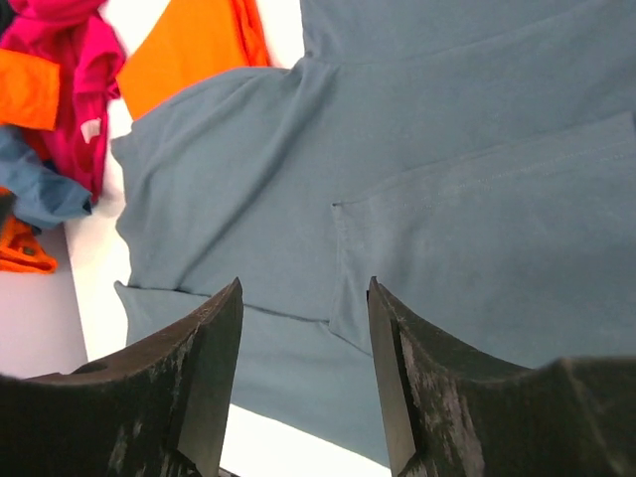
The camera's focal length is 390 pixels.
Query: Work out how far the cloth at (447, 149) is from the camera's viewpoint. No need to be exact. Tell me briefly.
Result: Roughly 26 cm from the viewpoint.
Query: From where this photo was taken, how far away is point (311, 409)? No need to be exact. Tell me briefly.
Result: The camera is 37 cm from point (311, 409).
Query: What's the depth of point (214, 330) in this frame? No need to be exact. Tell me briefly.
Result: Roughly 11 cm from the viewpoint.
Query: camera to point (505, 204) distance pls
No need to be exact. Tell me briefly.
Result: About 24 cm.
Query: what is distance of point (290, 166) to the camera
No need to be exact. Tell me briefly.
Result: It's roughly 34 cm from the lens.
